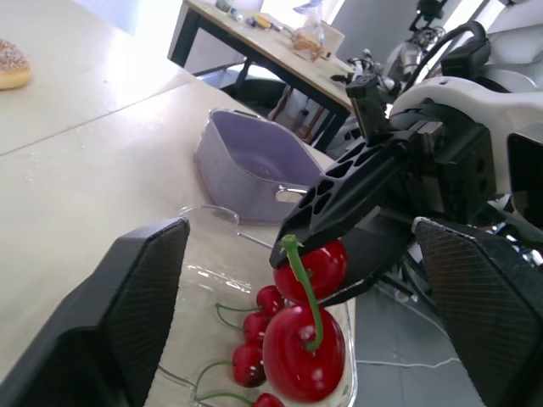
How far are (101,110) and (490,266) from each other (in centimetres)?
47.9

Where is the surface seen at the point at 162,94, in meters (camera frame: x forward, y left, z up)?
(0.558, 0.184, 0.183)

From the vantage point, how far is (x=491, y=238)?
0.242ft

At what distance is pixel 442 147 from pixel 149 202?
0.993ft

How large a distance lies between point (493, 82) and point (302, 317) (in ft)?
0.435

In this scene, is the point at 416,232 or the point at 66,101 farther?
the point at 66,101

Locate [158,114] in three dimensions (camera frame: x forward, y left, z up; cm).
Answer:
(50.3, 17.2, 13.5)

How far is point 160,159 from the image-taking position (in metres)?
0.421

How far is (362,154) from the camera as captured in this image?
0.129 metres

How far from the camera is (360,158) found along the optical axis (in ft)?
0.420

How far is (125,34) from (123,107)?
30.7 centimetres

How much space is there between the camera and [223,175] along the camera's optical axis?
374 mm

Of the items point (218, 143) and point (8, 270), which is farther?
point (218, 143)

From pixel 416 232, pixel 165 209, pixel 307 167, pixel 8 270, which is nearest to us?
pixel 416 232

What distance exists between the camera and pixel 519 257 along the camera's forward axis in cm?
6.8

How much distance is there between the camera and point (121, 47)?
0.618 metres

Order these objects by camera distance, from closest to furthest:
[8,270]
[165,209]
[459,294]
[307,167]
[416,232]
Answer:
[459,294] < [416,232] < [8,270] < [165,209] < [307,167]

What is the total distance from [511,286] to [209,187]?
1.177ft

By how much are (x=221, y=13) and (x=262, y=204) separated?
1.194m

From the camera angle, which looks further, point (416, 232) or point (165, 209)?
point (165, 209)

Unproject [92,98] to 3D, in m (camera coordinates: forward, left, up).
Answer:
(0.448, 0.244, 0.142)

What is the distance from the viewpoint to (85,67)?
1.634ft

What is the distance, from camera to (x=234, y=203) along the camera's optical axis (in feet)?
1.252
